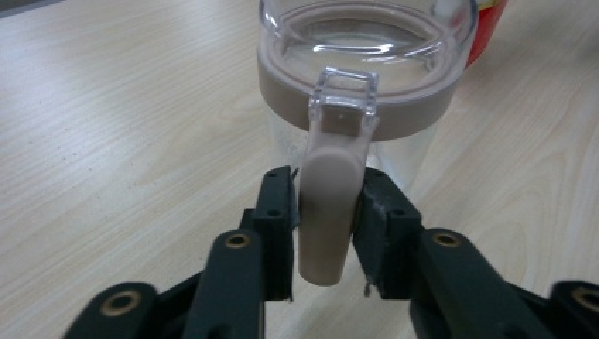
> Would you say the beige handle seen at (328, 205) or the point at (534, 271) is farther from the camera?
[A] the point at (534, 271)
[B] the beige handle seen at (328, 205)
A
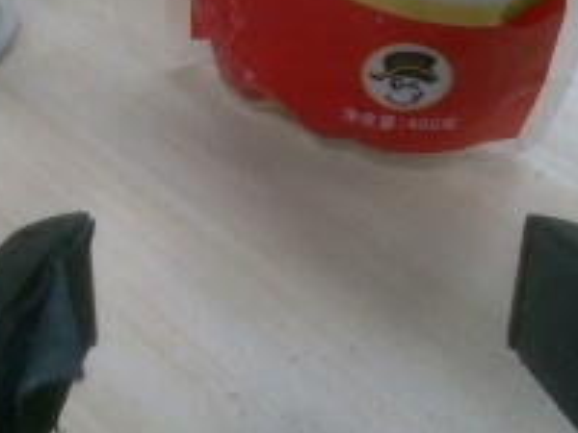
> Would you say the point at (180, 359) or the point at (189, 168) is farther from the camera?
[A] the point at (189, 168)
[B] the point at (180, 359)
A
